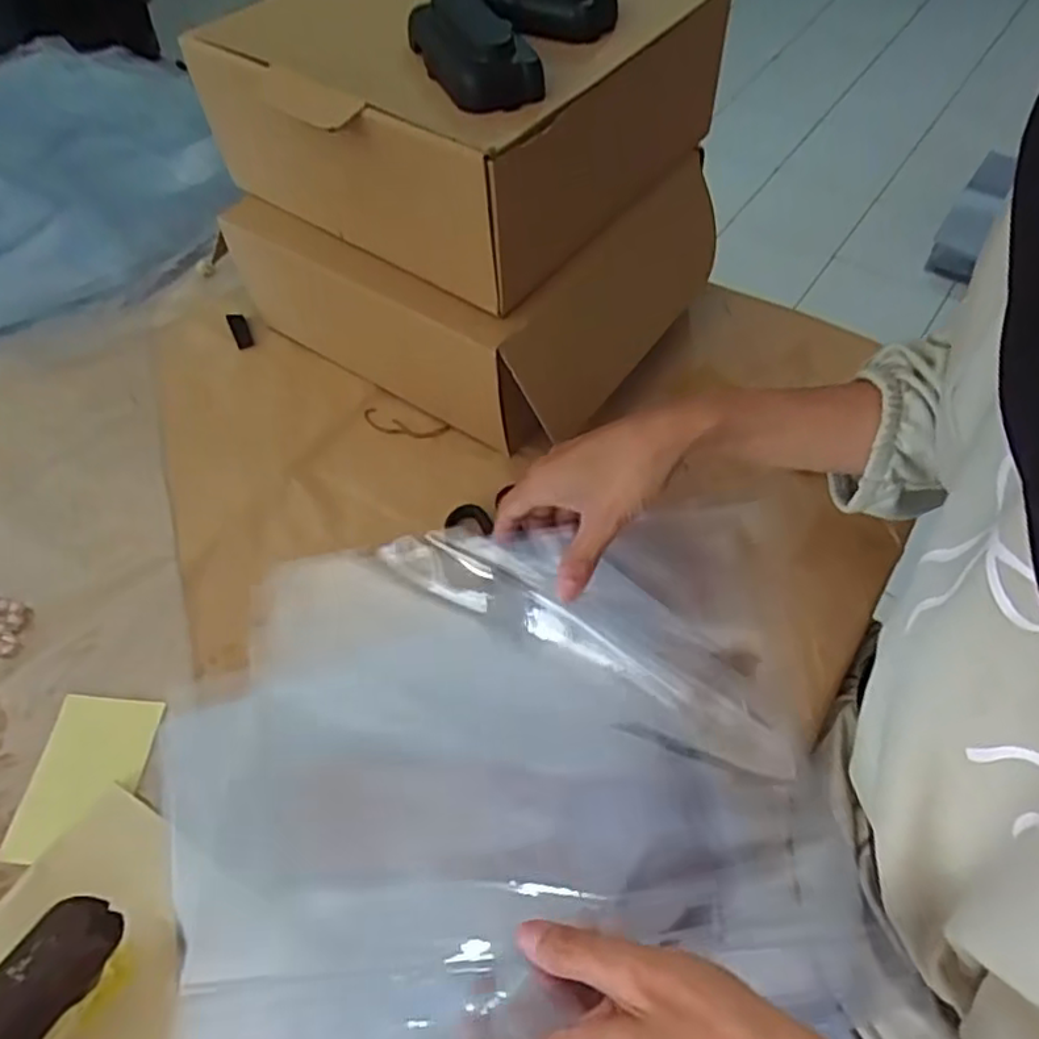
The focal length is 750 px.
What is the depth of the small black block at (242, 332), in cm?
63.5
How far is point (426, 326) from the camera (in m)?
0.530
